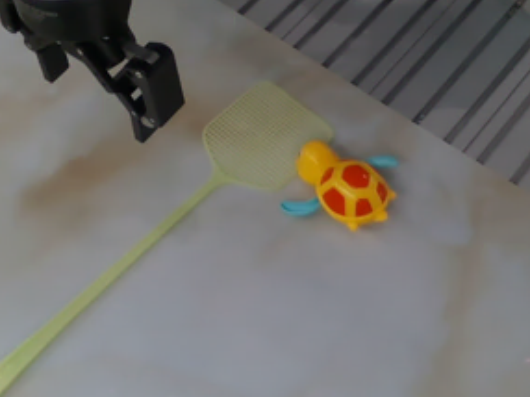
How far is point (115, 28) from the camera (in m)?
0.541
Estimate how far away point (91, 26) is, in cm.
52.6
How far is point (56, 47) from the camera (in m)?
0.639
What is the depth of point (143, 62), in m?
0.538
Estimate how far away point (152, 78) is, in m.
0.548
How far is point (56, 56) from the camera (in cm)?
64.5
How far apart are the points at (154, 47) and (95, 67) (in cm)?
4.9
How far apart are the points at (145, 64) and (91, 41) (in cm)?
4.5
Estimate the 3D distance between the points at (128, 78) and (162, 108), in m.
0.030
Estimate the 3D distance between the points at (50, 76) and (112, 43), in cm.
12.6
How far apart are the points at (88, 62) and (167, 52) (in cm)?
5.6
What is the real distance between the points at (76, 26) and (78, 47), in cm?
3.7
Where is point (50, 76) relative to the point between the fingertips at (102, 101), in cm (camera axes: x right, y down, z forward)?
-4.0, -1.9, 0.5
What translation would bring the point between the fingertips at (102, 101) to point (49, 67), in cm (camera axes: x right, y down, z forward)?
-4.0, -2.5, -0.3
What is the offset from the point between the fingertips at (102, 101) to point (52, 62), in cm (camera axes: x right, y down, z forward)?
-3.7, -2.9, -0.3
